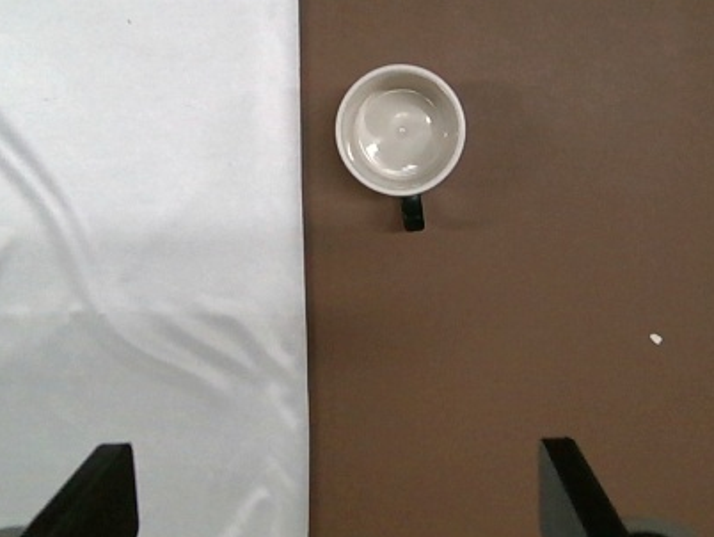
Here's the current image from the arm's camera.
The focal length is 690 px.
<question>Ignoring left-right and up-down, how far ahead of the fingers along the tool axis is the cup at x=402, y=125? Give it in centimetres. No need to be exact. Digits only.</question>
<answer>43</answer>
<question>I need to point straight at the cup at x=402, y=125. How much left/right, how much up/down? Give it in centimetres. No need to be exact. Digits only. Use signs: + is right and down.</question>
<answer>+3, -7</answer>
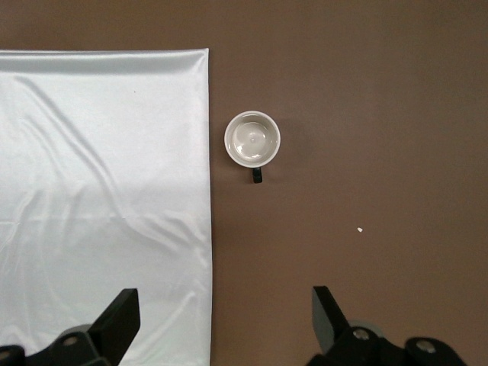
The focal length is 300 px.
<question>Ignoring left-right and up-down, how far ahead of the fingers along the tool axis is the cup at x=252, y=137? Give it in centimetres. No need to be exact. Digits only.</question>
<answer>43</answer>
<question>I need to point straight at the cup at x=252, y=137. How much left/right, how much up/down? Give it in centimetres. No need to be exact. Digits only. Positive means right and down.</question>
<answer>+3, -10</answer>
